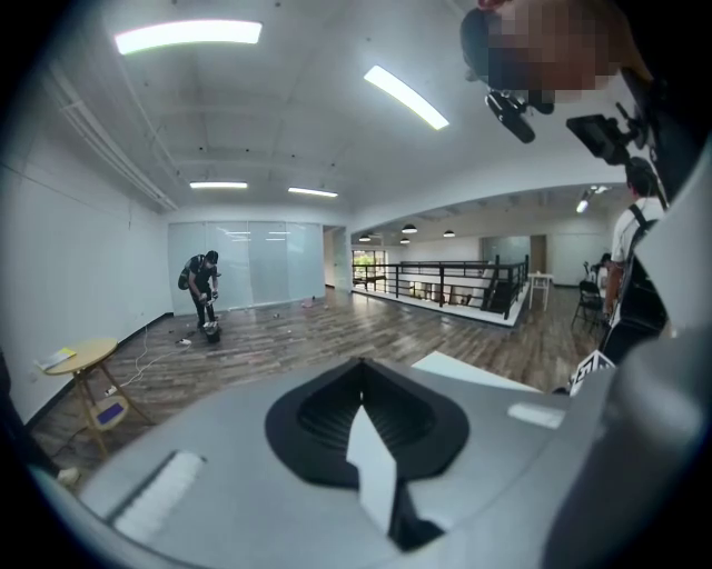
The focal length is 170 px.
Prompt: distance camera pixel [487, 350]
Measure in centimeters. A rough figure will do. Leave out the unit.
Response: 159

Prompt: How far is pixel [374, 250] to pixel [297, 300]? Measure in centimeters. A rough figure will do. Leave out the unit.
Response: 284

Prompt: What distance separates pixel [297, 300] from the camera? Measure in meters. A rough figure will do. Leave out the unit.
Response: 4.60

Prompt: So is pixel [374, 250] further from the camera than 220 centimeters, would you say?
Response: Yes.

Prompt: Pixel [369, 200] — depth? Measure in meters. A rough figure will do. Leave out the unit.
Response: 4.46

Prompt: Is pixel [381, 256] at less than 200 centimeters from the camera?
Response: No.

